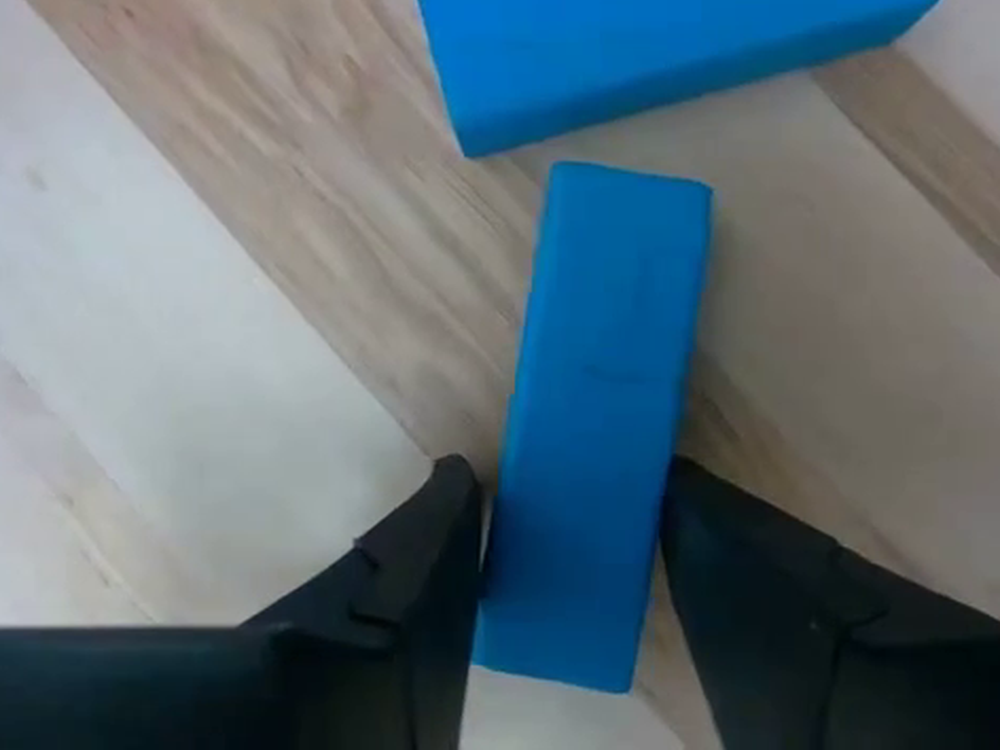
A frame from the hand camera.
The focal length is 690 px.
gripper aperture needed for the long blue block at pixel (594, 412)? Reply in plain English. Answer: The physical width of the long blue block at pixel (594, 412) comes out to 2.4 cm.
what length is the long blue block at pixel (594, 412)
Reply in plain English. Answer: The actual length of the long blue block at pixel (594, 412) is close to 7.2 cm.
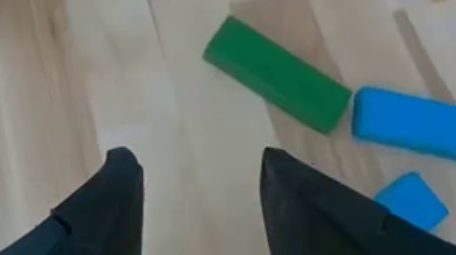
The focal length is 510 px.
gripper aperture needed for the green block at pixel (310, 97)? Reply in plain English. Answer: The physical width of the green block at pixel (310, 97) comes out to 2.5 cm.
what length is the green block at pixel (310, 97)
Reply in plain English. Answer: The actual length of the green block at pixel (310, 97) is close to 7.4 cm.
